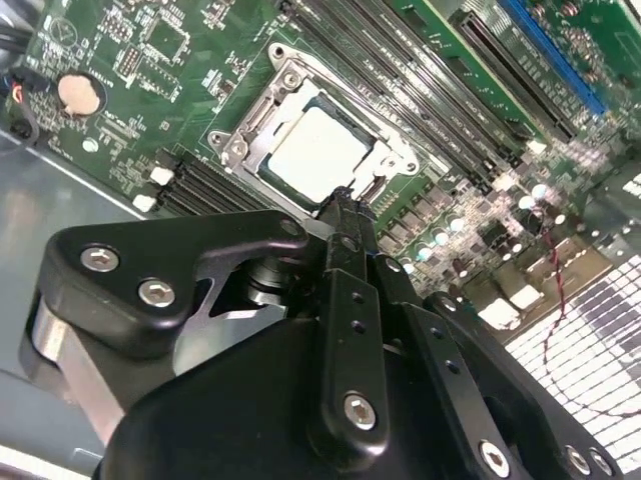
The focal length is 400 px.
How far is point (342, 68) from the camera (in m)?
0.197
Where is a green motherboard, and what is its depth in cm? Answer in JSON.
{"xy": [473, 109], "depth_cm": 20.8}
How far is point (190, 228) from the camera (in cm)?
9.0
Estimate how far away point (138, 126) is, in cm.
21.2
